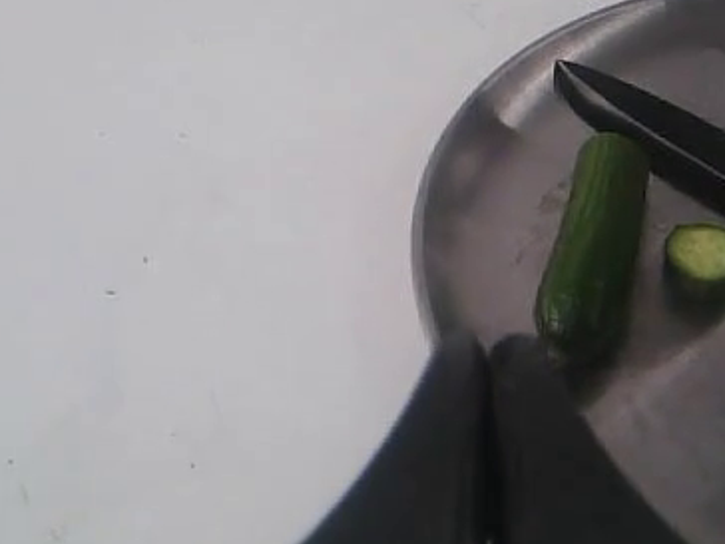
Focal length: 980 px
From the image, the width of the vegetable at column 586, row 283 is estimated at 2.5 cm.
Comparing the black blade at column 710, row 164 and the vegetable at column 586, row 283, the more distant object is the black blade.
